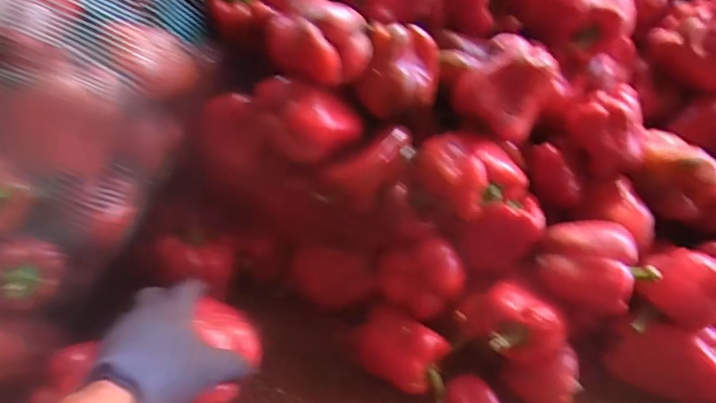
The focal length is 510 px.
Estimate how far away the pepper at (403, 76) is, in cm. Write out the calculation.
Endpoints: (395, 23), (395, 116)
Actual size ≈ 10.0 cm
Size in pixels = 116 - 23 = 93 px
Distance = focal length · actual size / size in pixels = 510 · 10.0 / 93 = 54.8 cm
